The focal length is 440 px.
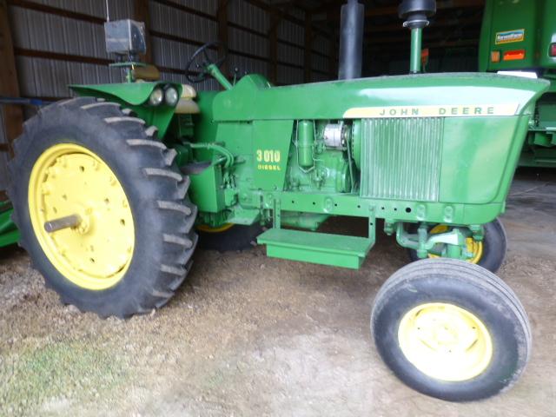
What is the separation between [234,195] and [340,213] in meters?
0.73

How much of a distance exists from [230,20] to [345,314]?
8.49 metres

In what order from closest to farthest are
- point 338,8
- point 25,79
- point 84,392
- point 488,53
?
point 84,392 → point 25,79 → point 488,53 → point 338,8

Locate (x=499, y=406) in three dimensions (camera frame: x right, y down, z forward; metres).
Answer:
(0.95, 0.85, 1.87)

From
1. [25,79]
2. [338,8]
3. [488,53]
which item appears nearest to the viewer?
[25,79]

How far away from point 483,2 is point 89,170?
10.1 meters

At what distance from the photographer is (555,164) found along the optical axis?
650 cm

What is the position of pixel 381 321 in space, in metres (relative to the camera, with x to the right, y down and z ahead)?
(0.47, 0.50, 1.96)

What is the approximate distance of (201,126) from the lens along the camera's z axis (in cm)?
328

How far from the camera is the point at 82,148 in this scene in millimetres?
2459

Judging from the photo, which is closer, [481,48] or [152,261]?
[152,261]

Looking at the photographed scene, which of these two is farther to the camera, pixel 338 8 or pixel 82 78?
pixel 338 8

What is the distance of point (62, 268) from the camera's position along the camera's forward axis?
2.72m

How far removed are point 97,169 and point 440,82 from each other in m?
1.92

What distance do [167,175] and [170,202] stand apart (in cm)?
15

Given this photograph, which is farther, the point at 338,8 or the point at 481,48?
the point at 338,8

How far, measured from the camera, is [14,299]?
2.89 m

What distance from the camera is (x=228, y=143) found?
111 inches

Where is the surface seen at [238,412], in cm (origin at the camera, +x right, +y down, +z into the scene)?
(-17, 87, 185)

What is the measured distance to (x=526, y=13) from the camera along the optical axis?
238 inches

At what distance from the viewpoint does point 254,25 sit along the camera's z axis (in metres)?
10.5

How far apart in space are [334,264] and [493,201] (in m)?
0.83

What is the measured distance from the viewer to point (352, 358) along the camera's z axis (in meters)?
2.23
